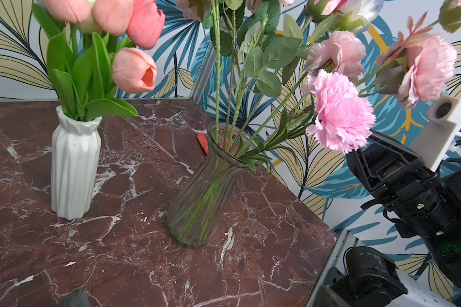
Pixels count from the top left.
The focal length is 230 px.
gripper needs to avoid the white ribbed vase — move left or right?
right
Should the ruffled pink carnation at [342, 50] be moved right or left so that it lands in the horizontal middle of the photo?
left
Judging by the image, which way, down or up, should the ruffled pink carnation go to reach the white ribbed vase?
down
